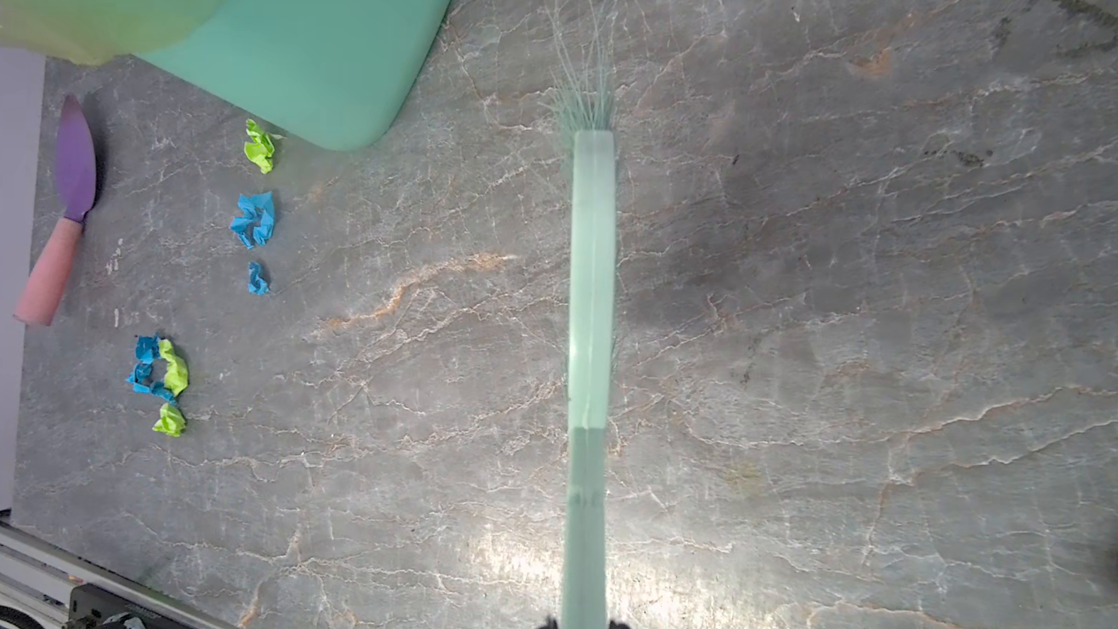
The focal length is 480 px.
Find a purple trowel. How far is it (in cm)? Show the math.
Pixel: (76, 164)
Edges: (38, 325), (86, 121)
Span in the image = √((86 - 38)² + (325 - 121)²) = 210 px
Actual span ≈ 19.2 cm
Depth = focal length × actual span / span in the image = 480 × 19.2 / 210 = 43.9 cm
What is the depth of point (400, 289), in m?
0.35
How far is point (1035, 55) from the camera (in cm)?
22.4
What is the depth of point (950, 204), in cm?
23.4
